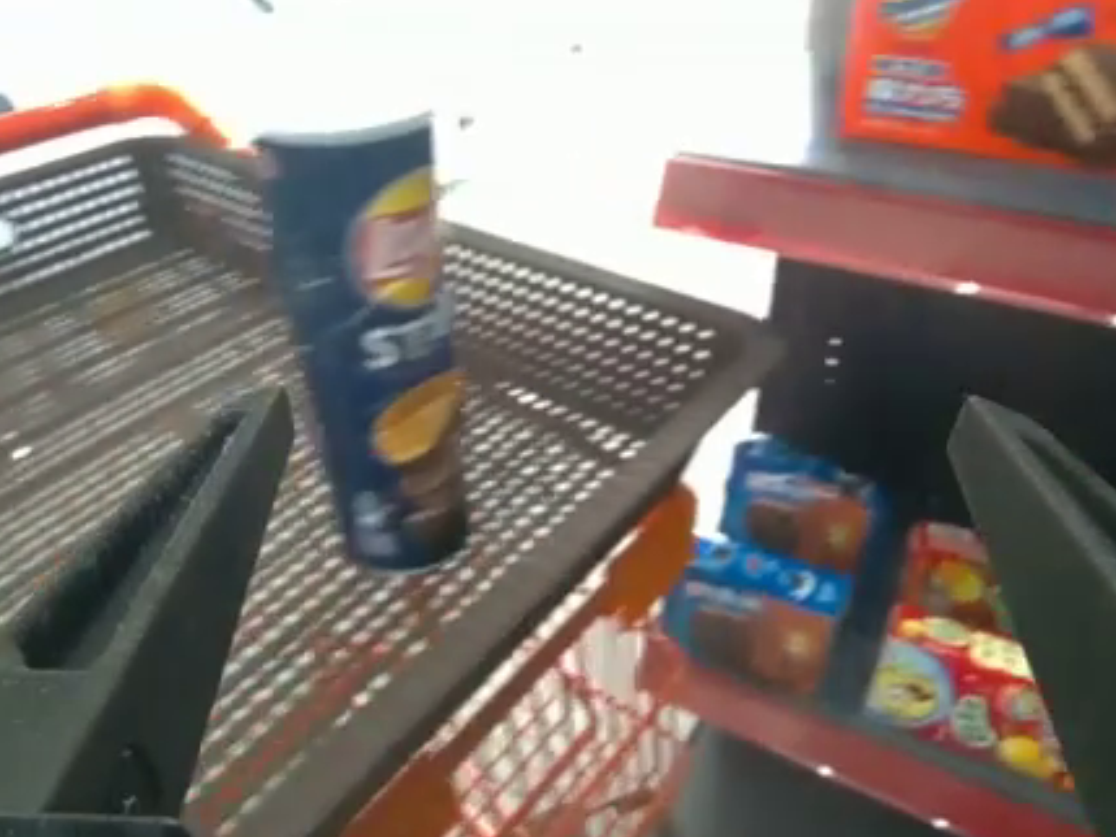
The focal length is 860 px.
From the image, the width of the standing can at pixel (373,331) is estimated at 55 millimeters.
